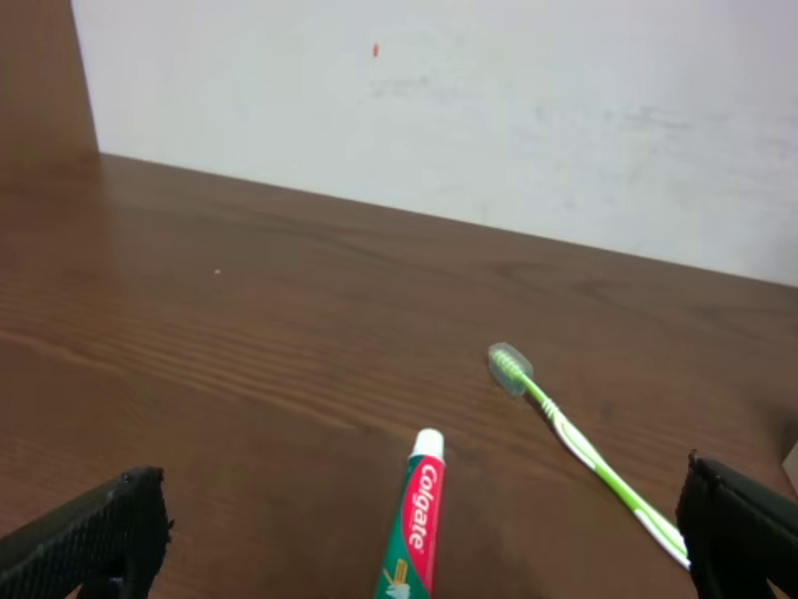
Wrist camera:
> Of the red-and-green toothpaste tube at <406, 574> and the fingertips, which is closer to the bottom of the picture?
the red-and-green toothpaste tube at <406, 574>
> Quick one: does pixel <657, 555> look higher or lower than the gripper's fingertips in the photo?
lower
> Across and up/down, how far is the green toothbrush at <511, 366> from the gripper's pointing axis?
right 6.6 centimeters; down 12.9 centimeters
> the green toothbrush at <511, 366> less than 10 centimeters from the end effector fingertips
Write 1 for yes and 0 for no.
0
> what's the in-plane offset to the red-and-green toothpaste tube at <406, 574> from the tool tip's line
left 0.2 centimeters; down 13.9 centimeters
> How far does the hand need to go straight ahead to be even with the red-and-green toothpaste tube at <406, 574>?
8.8 centimeters
